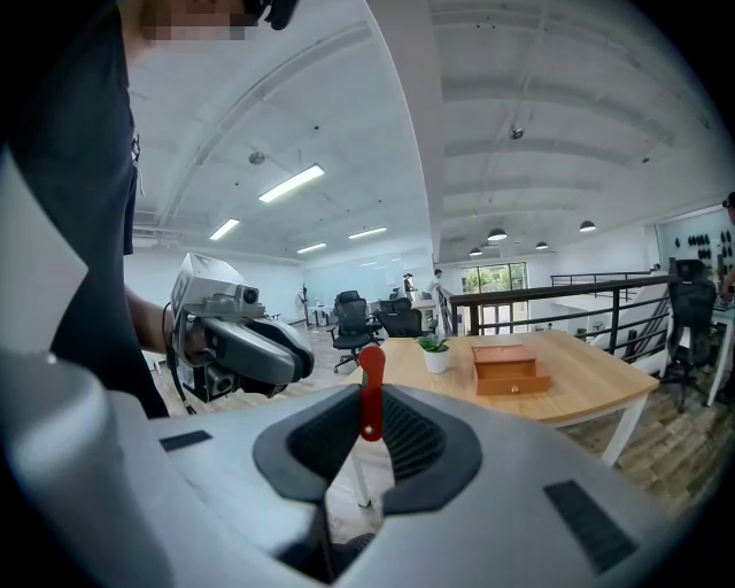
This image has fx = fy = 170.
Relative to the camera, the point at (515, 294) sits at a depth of 3.5 ft.
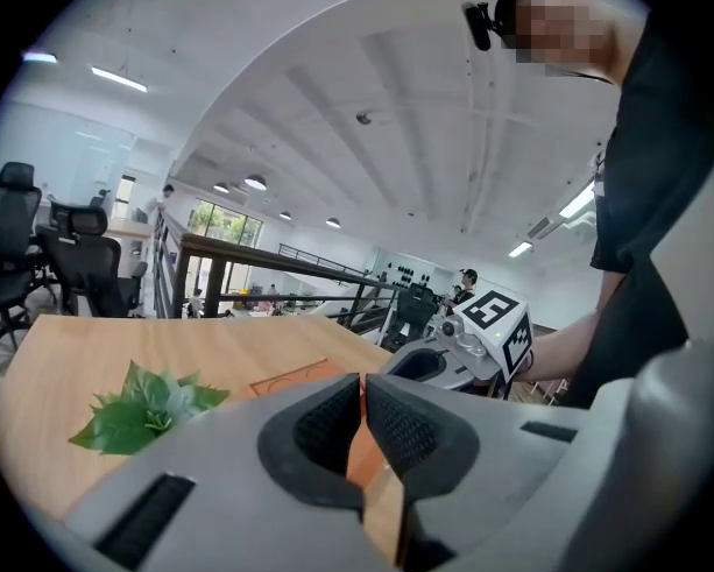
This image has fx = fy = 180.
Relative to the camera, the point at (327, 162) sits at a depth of 13.2 ft.
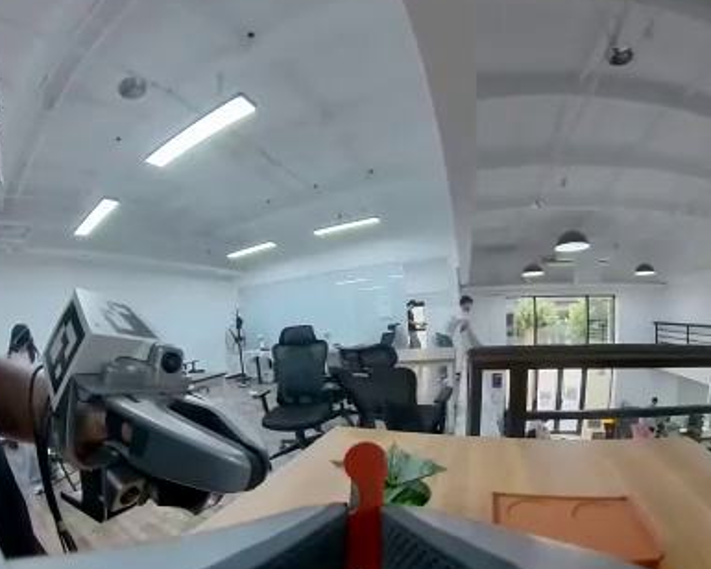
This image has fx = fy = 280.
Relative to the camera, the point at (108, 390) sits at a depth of 0.5 ft.
